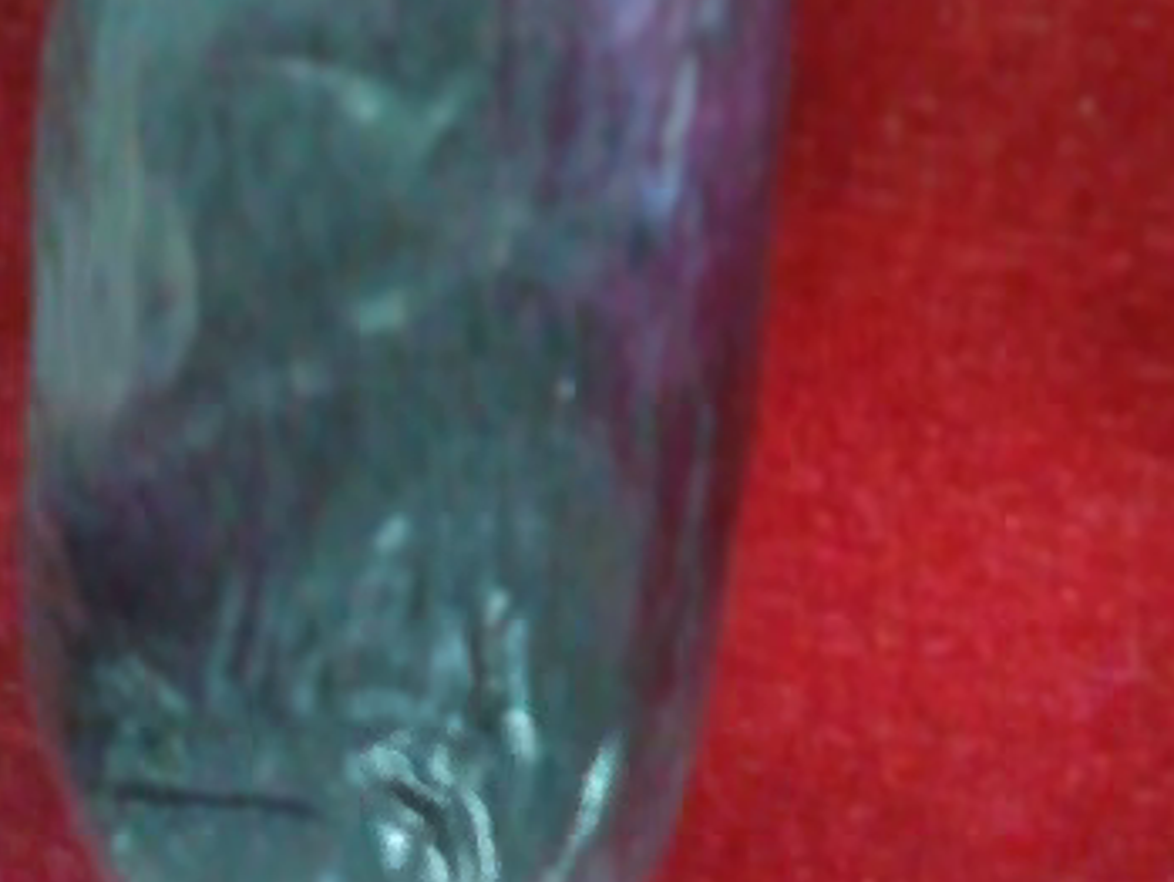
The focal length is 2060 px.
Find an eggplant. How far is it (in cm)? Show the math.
Position in the image: (425, 139)
Edge pixels: (42, 95), (770, 157)
Size in the image = √((770 − 42)² + (157 − 95)²) = 731 px
Real size ≈ 4.0 cm
Distance = focal length × real size ÷ size in the image = 2060 × 4.0 ÷ 731 = 11.3 cm
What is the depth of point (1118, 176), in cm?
14.2
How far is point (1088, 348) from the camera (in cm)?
14.7
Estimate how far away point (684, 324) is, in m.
0.114
